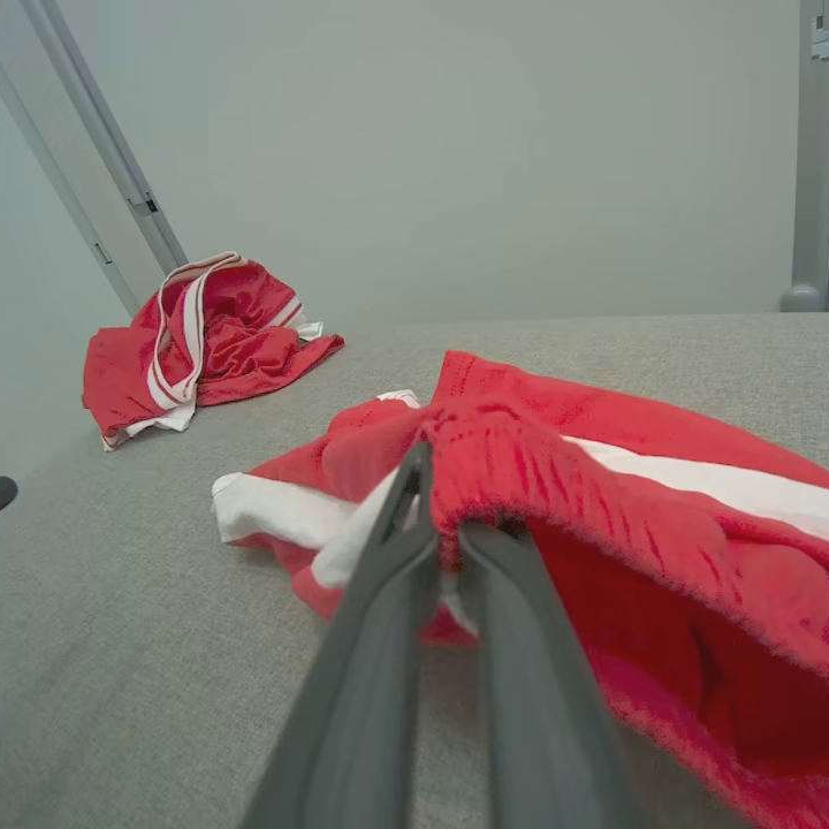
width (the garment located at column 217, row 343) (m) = 0.19
